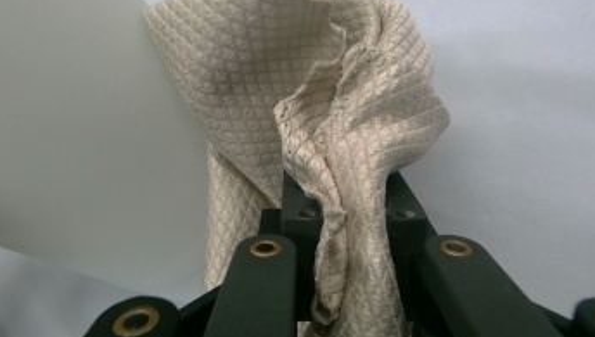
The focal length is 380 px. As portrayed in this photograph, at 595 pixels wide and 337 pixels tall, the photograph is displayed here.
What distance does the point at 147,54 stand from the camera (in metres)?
0.134

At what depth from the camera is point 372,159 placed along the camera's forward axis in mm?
84

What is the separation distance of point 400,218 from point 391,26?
4.7 centimetres

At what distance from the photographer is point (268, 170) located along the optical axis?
108mm

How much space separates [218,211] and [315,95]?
0.163 feet

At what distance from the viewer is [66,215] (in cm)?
14.3

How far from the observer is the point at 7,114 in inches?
4.59

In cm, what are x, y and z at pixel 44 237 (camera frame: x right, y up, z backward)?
(-9.7, -2.6, -14.5)

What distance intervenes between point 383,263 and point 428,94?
44 millimetres

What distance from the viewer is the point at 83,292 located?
20.5 cm

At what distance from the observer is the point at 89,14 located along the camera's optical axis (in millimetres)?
118

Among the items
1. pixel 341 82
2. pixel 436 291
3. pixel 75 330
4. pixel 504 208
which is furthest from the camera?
pixel 75 330

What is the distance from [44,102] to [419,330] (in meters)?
0.126

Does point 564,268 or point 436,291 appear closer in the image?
point 436,291

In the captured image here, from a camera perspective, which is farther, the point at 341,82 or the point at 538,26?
the point at 538,26

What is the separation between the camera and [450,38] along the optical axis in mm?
161

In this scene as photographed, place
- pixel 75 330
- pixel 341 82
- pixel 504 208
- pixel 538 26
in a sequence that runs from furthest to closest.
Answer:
pixel 75 330 > pixel 538 26 > pixel 504 208 > pixel 341 82

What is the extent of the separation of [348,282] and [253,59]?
5.7cm

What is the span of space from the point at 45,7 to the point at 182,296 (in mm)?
132

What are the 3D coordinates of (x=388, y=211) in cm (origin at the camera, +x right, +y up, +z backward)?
(2.0, -0.9, -8.1)

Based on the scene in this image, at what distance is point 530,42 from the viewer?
5.58 inches

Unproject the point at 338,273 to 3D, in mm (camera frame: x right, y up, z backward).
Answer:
(9, -22, -78)

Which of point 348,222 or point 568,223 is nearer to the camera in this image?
point 348,222
